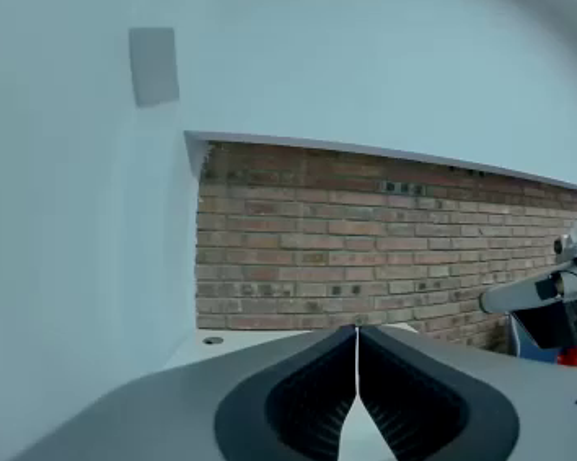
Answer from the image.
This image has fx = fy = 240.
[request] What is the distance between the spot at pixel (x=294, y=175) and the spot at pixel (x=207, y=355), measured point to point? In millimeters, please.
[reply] approx. 675 millimeters
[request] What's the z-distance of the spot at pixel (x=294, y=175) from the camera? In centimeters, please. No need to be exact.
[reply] approx. 94 centimeters
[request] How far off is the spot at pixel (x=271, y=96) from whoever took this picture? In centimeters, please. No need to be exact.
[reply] approx. 79 centimeters
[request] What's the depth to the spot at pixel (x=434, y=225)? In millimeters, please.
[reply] approx. 940 millimeters
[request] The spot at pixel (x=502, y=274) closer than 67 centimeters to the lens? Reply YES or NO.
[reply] NO
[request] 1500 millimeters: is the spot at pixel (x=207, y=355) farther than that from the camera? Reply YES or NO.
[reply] NO
